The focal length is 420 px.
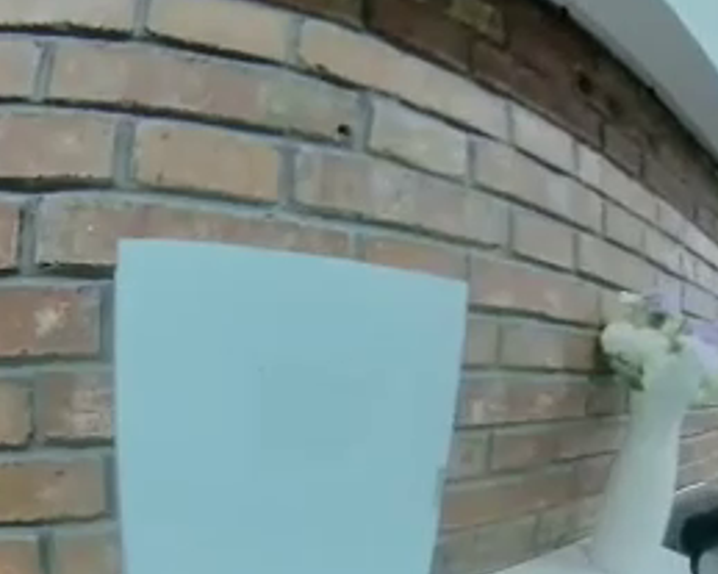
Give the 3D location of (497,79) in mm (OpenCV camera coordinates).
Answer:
(152, -234, 457)

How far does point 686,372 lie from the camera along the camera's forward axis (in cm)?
42.1

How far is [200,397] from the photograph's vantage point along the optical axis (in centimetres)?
22.3

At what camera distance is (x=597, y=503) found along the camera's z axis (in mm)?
544

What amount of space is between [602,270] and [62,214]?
1.978 feet

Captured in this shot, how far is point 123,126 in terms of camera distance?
27.6cm

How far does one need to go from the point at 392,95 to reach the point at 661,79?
0.48m

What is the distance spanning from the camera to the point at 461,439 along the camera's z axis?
1.336ft

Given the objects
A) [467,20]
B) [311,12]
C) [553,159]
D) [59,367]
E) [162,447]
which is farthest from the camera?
[553,159]

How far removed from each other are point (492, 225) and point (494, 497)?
0.30m

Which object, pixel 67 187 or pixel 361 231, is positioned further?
pixel 361 231

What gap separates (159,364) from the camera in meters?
0.21

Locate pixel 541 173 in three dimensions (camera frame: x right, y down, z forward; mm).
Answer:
(211, -138, 485)

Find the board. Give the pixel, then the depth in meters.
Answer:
(281,458), 0.245 meters

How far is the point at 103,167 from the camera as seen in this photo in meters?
0.27

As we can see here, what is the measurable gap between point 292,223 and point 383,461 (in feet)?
0.64

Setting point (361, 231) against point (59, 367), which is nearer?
point (59, 367)

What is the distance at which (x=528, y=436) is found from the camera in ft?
1.50
